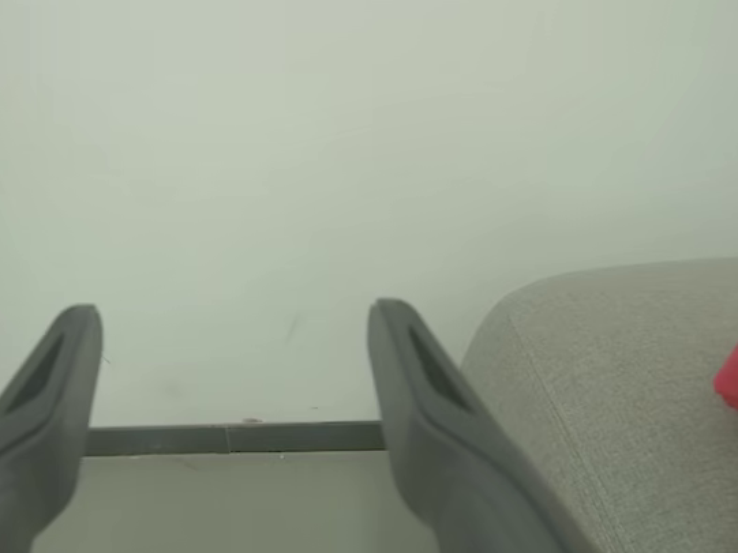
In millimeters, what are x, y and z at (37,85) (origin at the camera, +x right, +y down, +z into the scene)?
(-387, -232, 760)

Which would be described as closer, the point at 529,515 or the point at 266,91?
the point at 529,515

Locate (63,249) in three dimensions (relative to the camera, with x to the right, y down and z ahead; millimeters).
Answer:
(-396, -41, 836)

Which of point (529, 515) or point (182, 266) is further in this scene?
point (182, 266)

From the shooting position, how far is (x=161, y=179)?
810mm

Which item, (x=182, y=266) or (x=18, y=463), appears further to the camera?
(x=182, y=266)

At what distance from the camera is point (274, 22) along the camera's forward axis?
2.475 feet

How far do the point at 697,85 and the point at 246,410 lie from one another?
2.100 ft

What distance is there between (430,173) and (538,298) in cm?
27.1

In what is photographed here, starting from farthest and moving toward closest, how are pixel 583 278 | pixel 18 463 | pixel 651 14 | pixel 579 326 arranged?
pixel 651 14 > pixel 583 278 > pixel 579 326 > pixel 18 463

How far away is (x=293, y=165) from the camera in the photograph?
81.4cm

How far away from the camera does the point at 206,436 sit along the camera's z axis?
95.3 centimetres

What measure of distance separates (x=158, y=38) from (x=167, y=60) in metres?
0.024

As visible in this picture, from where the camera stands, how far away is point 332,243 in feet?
2.804

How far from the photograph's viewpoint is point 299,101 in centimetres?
78.8

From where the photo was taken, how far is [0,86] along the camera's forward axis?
29.84 inches

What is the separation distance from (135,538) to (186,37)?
24.18 inches

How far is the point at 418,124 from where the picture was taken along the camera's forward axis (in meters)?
0.805

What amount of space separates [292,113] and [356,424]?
43.1 cm

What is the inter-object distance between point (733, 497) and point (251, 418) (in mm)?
683

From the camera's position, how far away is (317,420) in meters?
0.952

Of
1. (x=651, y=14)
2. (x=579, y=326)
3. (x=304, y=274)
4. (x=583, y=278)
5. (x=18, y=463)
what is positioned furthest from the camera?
(x=304, y=274)

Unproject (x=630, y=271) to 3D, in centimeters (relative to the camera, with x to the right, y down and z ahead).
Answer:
(20.8, -0.1, 62.2)
